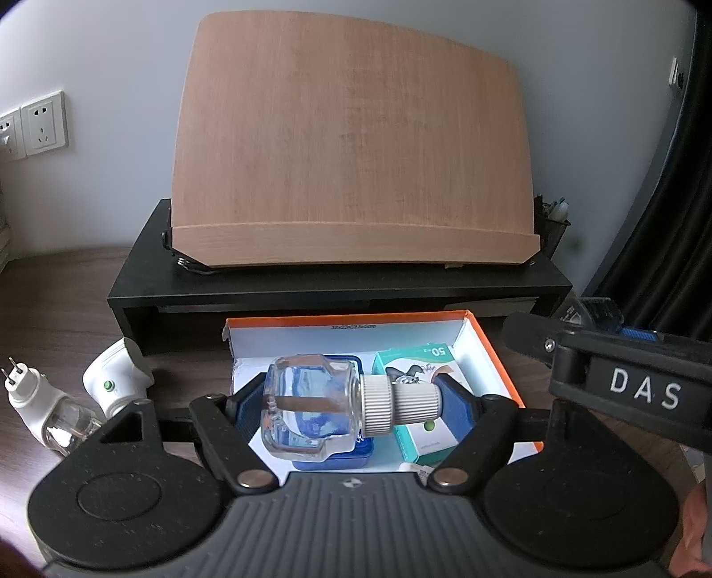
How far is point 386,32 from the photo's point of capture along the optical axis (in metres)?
0.271

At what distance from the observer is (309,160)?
0.907 ft

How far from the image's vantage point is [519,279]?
0.328 metres

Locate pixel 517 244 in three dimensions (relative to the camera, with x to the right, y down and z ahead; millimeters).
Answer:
(177, -65, 329)

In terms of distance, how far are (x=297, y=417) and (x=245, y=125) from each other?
25.7 centimetres

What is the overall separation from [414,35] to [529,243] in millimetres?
273

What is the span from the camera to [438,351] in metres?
0.292

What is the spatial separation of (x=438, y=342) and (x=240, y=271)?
0.198 meters

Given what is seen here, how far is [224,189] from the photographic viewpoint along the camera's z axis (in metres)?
0.262

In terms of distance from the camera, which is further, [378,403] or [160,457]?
[378,403]

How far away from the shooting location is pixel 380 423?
12.3 cm

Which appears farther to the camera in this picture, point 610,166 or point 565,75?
point 610,166

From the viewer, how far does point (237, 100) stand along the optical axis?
0.822ft

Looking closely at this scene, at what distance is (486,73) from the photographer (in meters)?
0.308

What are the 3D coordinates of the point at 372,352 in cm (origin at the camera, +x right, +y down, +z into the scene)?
(1.6, 4.5, 30.3)

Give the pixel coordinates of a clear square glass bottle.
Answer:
(312, 407)

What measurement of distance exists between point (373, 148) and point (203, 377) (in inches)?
10.32

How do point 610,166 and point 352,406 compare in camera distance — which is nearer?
point 352,406
